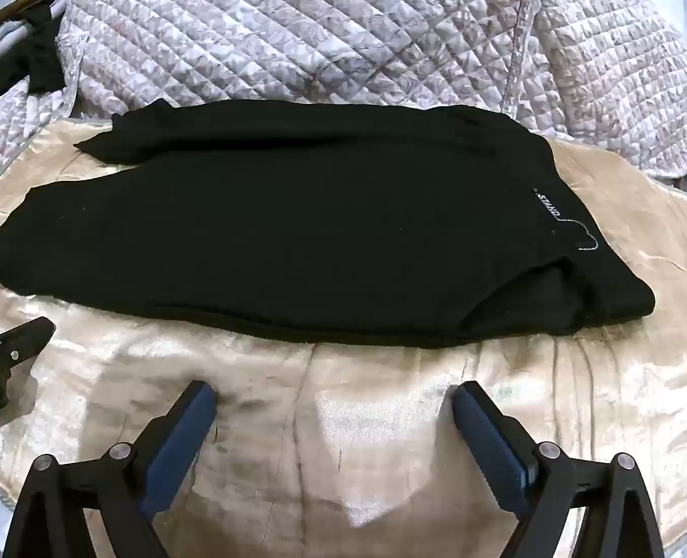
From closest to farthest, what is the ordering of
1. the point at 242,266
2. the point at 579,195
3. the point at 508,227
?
the point at 242,266 < the point at 508,227 < the point at 579,195

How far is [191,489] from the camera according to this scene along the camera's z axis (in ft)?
0.266

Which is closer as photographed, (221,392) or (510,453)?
(510,453)

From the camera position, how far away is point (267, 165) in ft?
0.755

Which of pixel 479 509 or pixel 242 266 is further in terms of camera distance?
pixel 242 266

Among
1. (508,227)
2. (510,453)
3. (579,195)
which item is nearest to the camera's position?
(510,453)

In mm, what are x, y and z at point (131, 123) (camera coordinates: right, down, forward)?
(-273, -211, 304)

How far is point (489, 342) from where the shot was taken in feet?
0.413

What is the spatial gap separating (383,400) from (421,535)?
5.3cm

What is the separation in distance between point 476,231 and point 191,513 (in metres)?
0.191

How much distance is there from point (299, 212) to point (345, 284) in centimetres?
6.3

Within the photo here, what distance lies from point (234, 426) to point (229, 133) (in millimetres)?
258

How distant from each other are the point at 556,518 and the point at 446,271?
117 millimetres

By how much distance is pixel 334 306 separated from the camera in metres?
0.129

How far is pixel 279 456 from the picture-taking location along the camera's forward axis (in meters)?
0.093

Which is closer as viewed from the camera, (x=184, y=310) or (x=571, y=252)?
(x=184, y=310)

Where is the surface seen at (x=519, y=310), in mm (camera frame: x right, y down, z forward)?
(80, 13, 126)

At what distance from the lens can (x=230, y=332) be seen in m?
0.127

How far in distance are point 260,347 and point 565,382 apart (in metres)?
0.139

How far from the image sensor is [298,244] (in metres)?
0.157

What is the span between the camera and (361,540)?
73 mm

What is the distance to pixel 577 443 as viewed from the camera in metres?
0.090

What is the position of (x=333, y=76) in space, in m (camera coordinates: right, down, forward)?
(-0.011, -0.288, 0.378)
